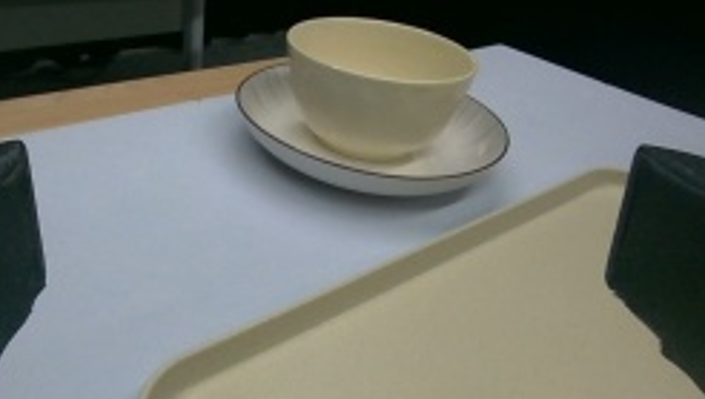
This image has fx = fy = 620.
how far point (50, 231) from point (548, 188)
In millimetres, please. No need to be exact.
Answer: approximately 292 mm
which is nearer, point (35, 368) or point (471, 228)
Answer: point (35, 368)
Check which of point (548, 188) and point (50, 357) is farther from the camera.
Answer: point (548, 188)
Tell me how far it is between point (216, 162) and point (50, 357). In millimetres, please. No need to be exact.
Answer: approximately 181 mm
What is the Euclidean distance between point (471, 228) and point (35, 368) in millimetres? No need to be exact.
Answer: approximately 225 mm
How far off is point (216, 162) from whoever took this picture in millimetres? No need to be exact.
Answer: approximately 390 mm
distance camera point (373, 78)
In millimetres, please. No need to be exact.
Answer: approximately 350 mm
